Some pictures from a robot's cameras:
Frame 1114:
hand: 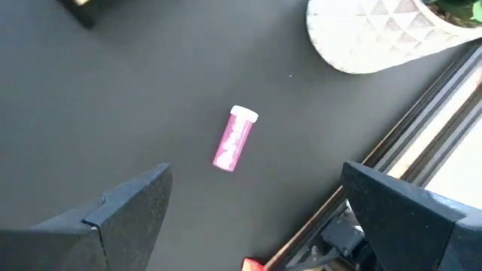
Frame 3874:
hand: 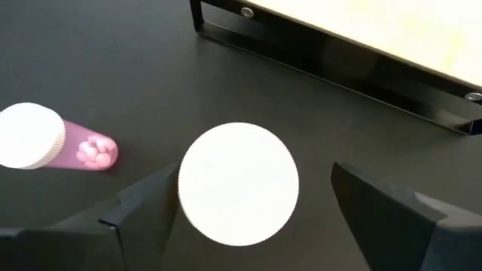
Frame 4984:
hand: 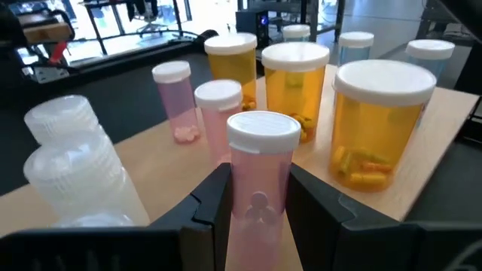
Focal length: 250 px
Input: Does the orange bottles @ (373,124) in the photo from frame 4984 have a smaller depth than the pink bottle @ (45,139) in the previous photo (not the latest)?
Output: No
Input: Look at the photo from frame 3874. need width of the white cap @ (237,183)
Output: Around 4 centimetres
